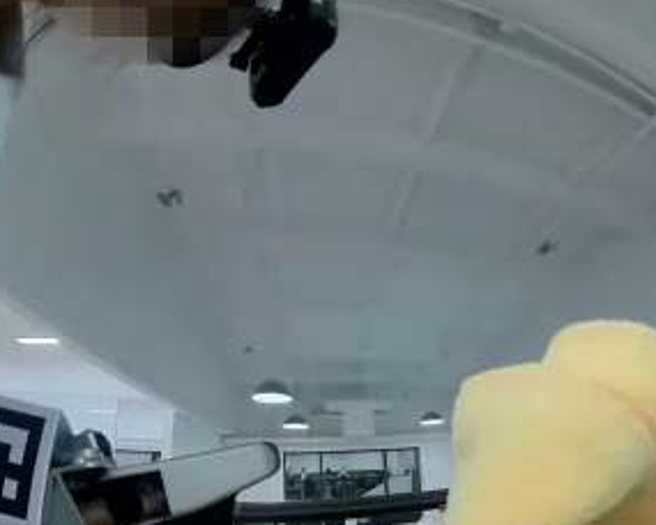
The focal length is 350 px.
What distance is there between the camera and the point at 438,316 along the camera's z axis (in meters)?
5.274

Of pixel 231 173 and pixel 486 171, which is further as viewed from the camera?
pixel 231 173

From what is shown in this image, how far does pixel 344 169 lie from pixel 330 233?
906 mm

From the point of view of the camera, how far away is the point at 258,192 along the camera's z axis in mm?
3648

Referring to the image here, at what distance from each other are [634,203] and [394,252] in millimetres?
2776

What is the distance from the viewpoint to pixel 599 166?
8.483 feet

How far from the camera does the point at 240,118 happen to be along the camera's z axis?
2975mm

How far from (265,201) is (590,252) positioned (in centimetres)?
376.2

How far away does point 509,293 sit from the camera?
456.6 centimetres

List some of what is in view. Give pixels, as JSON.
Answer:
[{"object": "cloth", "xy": [544, 477]}]

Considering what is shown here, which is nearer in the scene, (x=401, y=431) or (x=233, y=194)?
(x=233, y=194)

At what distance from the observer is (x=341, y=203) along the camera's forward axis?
3659 millimetres

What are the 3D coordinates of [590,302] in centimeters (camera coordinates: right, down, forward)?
(330.5, 35.9, 361.2)

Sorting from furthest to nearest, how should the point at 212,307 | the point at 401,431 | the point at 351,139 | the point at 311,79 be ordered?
the point at 401,431 → the point at 212,307 → the point at 351,139 → the point at 311,79

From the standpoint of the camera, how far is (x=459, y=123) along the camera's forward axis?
2690 mm

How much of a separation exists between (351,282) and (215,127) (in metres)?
2.500

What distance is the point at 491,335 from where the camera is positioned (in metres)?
5.635

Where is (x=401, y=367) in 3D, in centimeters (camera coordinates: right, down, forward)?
(141.3, 210.8, 686.8)
